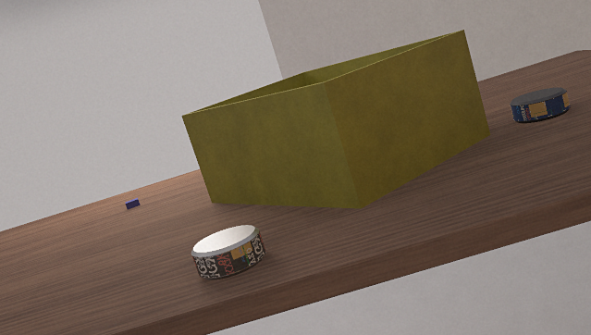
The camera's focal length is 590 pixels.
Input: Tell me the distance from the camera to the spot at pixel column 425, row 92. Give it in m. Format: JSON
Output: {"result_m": 0.850}
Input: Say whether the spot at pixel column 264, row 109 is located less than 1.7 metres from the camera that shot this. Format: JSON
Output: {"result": true}
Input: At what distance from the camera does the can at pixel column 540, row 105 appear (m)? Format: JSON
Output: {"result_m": 0.915}
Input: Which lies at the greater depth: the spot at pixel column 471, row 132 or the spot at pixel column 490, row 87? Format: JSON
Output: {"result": "spot at pixel column 490, row 87"}
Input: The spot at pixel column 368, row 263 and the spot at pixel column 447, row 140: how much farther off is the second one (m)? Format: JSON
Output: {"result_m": 0.278}
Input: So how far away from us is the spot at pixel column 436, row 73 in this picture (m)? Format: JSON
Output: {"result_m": 0.865}
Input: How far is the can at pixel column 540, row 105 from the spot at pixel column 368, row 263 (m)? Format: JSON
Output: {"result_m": 0.478}
